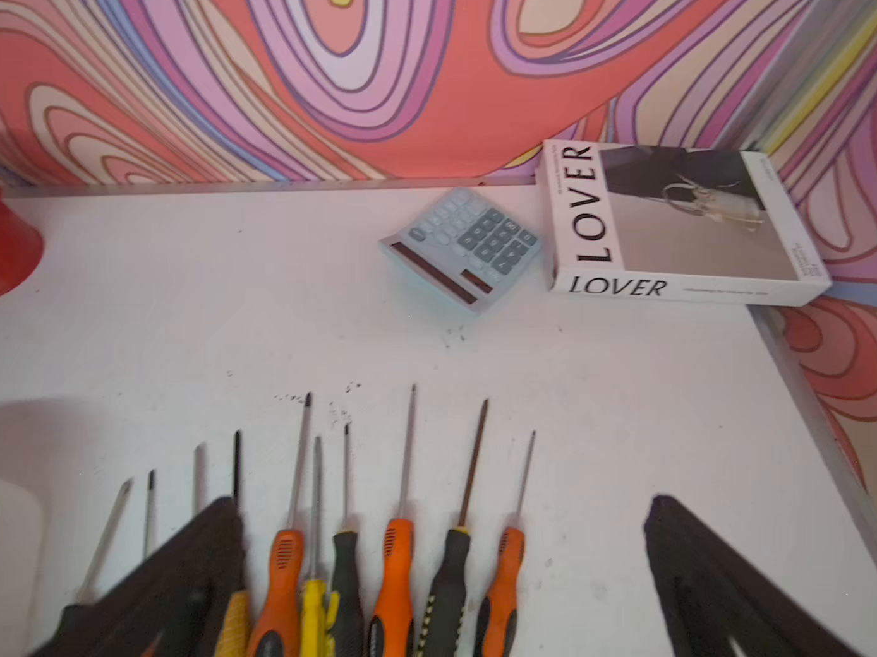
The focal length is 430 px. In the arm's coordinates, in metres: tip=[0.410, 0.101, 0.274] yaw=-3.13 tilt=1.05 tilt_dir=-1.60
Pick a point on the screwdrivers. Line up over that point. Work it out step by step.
Screwdrivers: pixel (394, 576)
Going straight down, the gripper lands at: (435, 563)
Gap right in the picture ≈ -0.028 m
Gap up in the picture ≈ -0.008 m
Picture right, in the arm's axes = (cos(yaw), sin(yaw)) = (cos(-3.13), sin(-3.13)) = (-1.000, -0.012)
Picture up, in the arm's axes = (-sin(yaw), cos(yaw)) = (0.012, -1.000)
Move = gap right × picture right + gap up × picture up = -0.028 × (-1.000, -0.012) + (-0.008) × (0.012, -1.000) = (0.028, 0.008) m
Goal = tip + move = (0.410, 0.101) + (0.028, 0.008) = (0.438, 0.109) m
Length of the move = √(0.028² + 0.008²) = 0.029 m
Lined up before the move (within 0.02 m)? 0.029 ≥ 0.02, so no
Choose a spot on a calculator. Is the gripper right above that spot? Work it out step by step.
Calculator: pixel (463, 248)
Going straight down, the gripper lands at: (435, 563)
Gap right in the picture ≈ 0.021 m
Gap up in the picture ≈ 0.257 m
Picture right, in the arm's axes = (cos(yaw), sin(yaw)) = (cos(-3.13), sin(-3.13)) = (-1.000, -0.012)
Picture up, in the arm's axes = (-sin(yaw), cos(yaw)) = (0.012, -1.000)
Move = gap right × picture right + gap up × picture up = 0.021 × (-1.000, -0.012) + 0.257 × (0.012, -1.000) = (-0.018, -0.257) m
Goal = tip + move = (0.410, 0.101) + (-0.018, -0.257) = (0.392, -0.156) m
Length of the move = √((-0.018)² + (-0.257)²) = 0.258 m
Lined up (within 0.02 m)? 0.258 ≥ 0.02, so no
